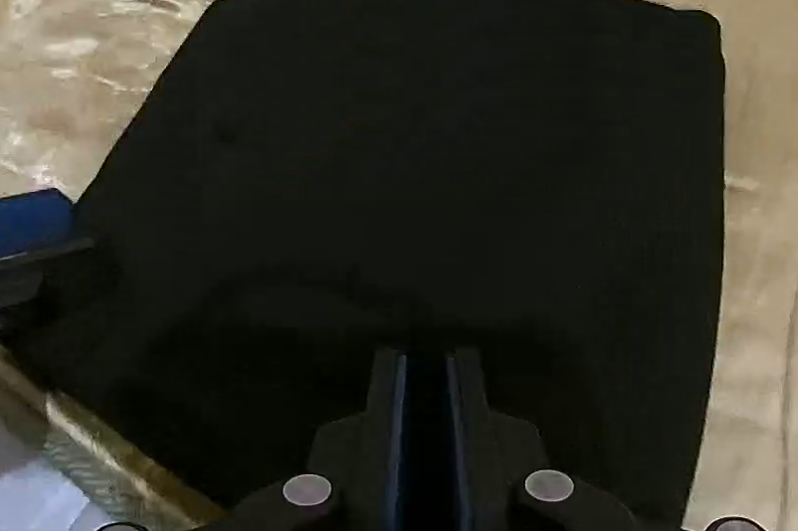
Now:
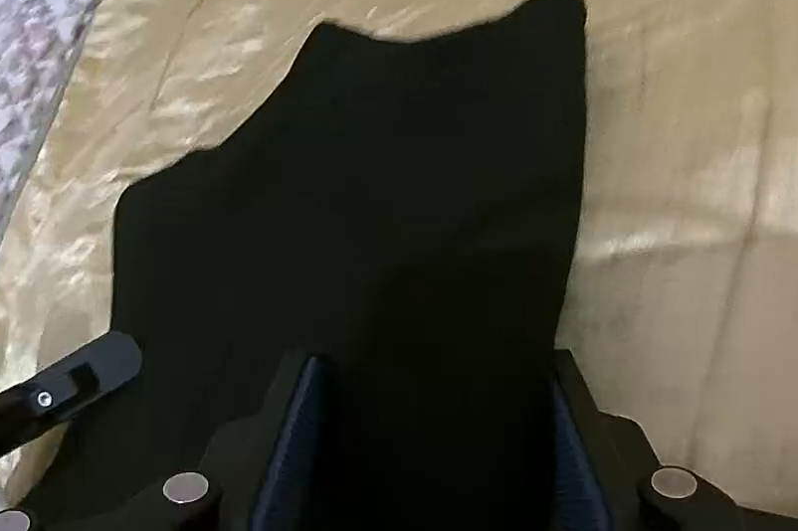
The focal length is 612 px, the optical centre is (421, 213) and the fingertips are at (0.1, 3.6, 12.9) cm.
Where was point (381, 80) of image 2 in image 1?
[545, 15]
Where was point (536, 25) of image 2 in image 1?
[691, 29]
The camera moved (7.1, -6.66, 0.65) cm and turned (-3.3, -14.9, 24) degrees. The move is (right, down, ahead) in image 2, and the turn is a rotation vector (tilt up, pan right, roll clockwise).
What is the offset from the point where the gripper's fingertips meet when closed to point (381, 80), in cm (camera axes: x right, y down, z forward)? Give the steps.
Match in image 1: (545, 15)
Lens distortion: small
With the camera's turn undone = (545, 15) rotated by (3.3, 14.9, -24) degrees = (611, -112)
Shift in x = 611 - 381 = 230 px
Pixels from centre = 611 - 421 = 190 px
Depth = (focal length * move right - pixels from centre * move ahead) / shift = (612 * 7.1 - 190 * 0.65) / 230 = (4345.2 - 123.5) / 230 = 4221.7 / 230 = 18.4 cm
Right of the camera = (x - centre x) * depth / focal length = (381 - 421) * 18.4 / 612 = -1.2 cm
Down from the camera = (y - centre y) * depth / focal length = (80 - 213) * 18.4 / 612 = -4.0 cm
From the fingertips = (right, down, depth) - fingertips = (-1.2, -4.0, 18.4) - (0.1, 3.6, 12.9) = (-1.3, -7.6, 5.5) cm
Between the fingers? no
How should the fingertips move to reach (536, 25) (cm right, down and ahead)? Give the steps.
Match in image 1: (691, 29)
Lens distortion: too large to triangulate
Estimated depth ≈ 15.8 cm
Right of the camera ≈ 3.1 cm
Down from the camera ≈ -5.1 cm
From the fingertips = (right, down, depth) - fingertips = (3.1, -5.1, 15.8) - (0.1, 3.6, 12.9) = (3.0, -8.7, 2.9) cm
Between the fingers? no
